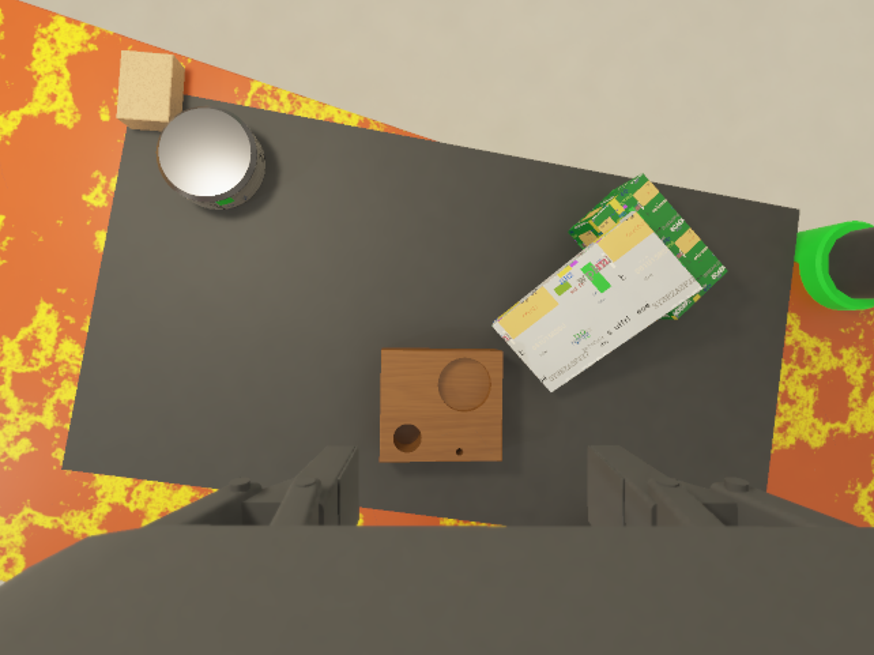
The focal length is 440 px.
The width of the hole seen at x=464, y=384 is 5 cm.
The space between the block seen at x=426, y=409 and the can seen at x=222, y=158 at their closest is 19 cm.
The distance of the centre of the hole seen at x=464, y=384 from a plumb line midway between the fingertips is 4 cm.
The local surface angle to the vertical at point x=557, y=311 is 66°.
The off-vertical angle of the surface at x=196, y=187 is 89°.
